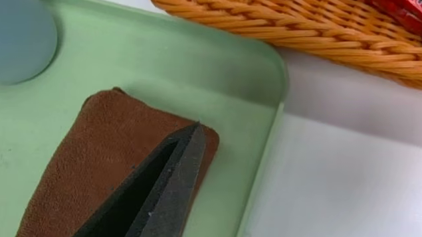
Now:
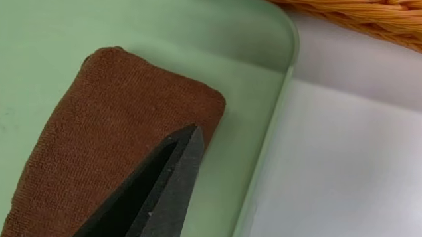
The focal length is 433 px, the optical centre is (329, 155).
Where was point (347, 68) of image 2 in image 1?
[335, 102]
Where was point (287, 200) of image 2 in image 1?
[279, 231]
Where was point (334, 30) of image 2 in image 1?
[323, 65]
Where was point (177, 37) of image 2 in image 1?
[173, 75]
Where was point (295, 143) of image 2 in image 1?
[286, 175]
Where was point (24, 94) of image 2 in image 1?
[26, 132]
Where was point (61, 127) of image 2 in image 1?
[63, 168]
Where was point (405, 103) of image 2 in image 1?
[391, 135]
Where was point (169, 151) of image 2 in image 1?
on the gripper
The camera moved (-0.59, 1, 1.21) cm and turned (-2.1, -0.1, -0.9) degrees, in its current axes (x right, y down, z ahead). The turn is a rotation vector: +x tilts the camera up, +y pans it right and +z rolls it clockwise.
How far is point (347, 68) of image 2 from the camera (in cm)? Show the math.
In image 1: (335, 102)
Lens distortion: small
Without the rotation = (335, 102) rotated by (2.1, 0.1, 0.9) degrees = (337, 86)
Disparity in y = 86 - 68 = 18 px
Pixels from centre = 86 - 155 = -69 px
Depth = (focal length * move down - pixels from centre * move ahead) / disparity = (433 * 1 - (-69) * 1.21) / 18 = (433 - (-83.49)) / 18 = 516.49 / 18 = 28.7 cm
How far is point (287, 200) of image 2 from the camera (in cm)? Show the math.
In image 1: (279, 231)
Lens distortion: small
Without the rotation = (279, 231) rotated by (2.1, 0.1, 0.9) degrees = (279, 214)
Disparity in y = 214 - 200 = 14 px
Pixels from centre = 214 - 155 = 59 px
Depth = (focal length * move down - pixels from centre * move ahead) / disparity = (433 * 1 - 59 * 1.21) / 14 = (433 - 71.39) / 14 = 361.61 / 14 = 25.8 cm
